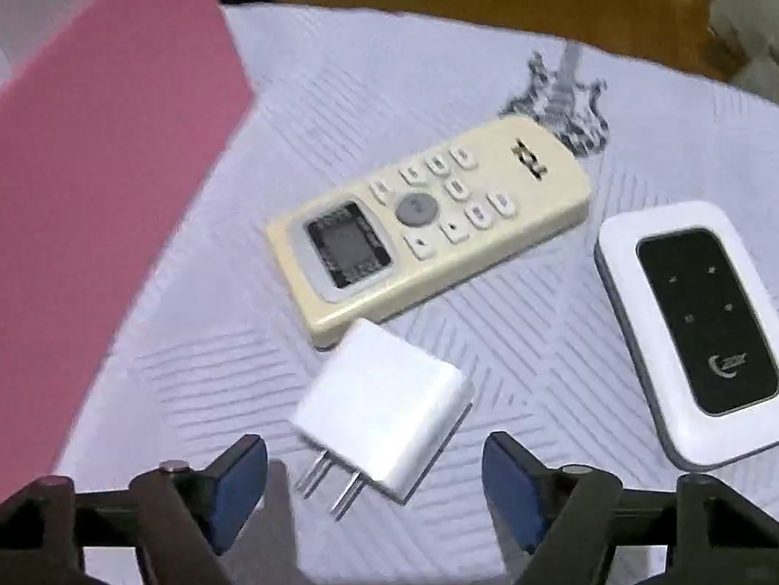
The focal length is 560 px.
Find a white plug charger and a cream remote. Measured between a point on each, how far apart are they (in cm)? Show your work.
White plug charger: pixel (388, 427), depth ≈ 15.6 cm
Cream remote: pixel (433, 222), depth ≈ 19.6 cm
Gap across the image ≈ 6.8 cm
Depth gap = 19.6 - 15.6 = 4.0 cm
Distance = √(gap across the image² + depth gap²) = √(6.8² + 4.0²) = 7.9 cm
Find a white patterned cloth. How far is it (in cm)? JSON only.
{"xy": [716, 147], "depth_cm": 20.9}
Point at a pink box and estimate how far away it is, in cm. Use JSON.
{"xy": [30, 267], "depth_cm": 16.0}
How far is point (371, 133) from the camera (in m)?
0.24
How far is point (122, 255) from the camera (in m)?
0.20
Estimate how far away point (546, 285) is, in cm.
19.2
